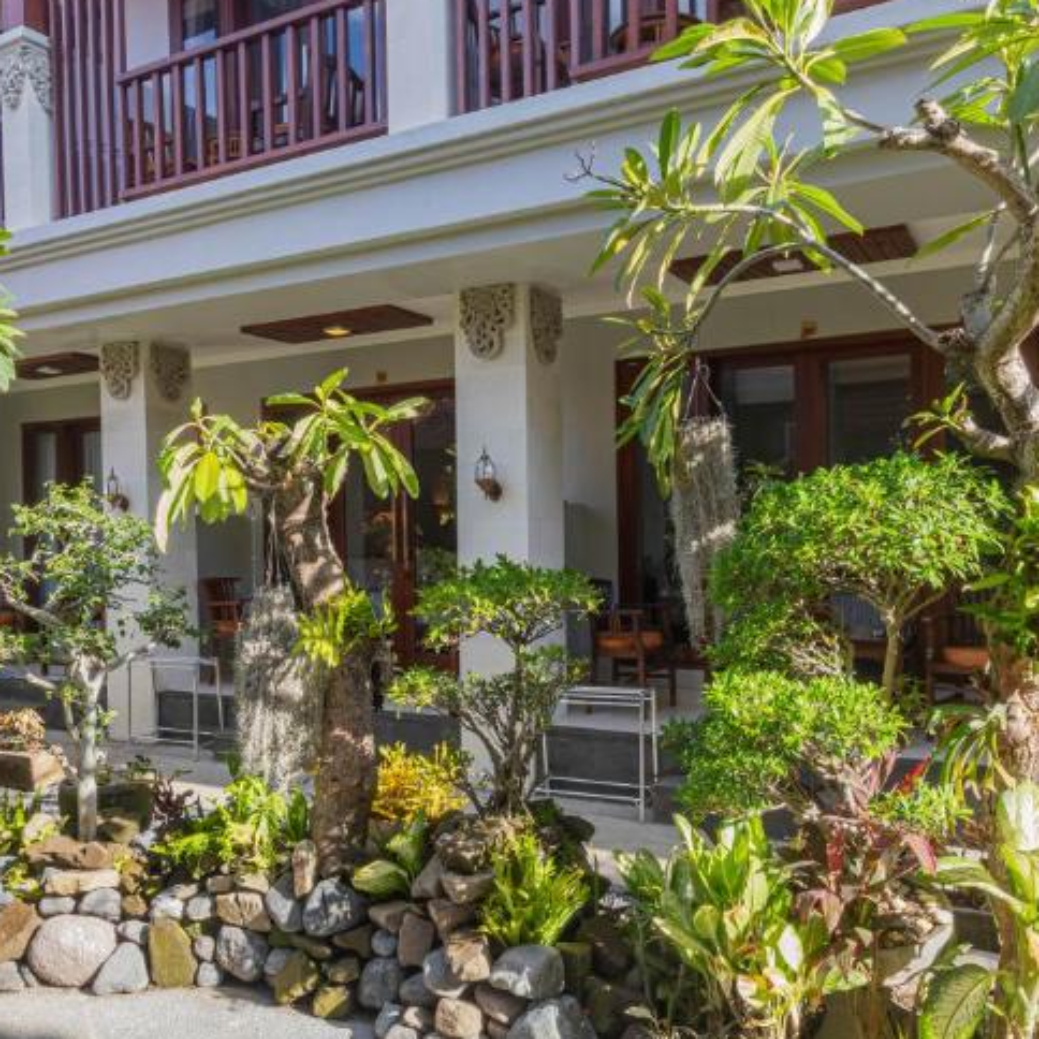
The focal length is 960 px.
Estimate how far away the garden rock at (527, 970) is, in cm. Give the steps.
Opposite edges: (488, 977), (566, 977)
Physical span ≈ 26.9 cm
Span in pixels = 566 - 488 = 78 px
Distance from the camera = focal length × physical span / span in pixels = 960 × 26.9 / 78 = 331.1 cm
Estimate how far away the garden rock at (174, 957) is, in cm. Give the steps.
Opposite edges: (169, 918), (169, 989)
Physical span ≈ 29.5 cm
Span in pixels = 989 - 918 = 71 px
Distance from the camera = focal length × physical span / span in pixels = 960 × 29.5 / 71 = 398.9 cm
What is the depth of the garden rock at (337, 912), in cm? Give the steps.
Opposite edges: (301, 912), (365, 912)
Physical span ≈ 25.5 cm
Span in pixels = 365 - 301 = 64 px
Distance from the camera = focal length × physical span / span in pixels = 960 × 25.5 / 64 = 382.5 cm
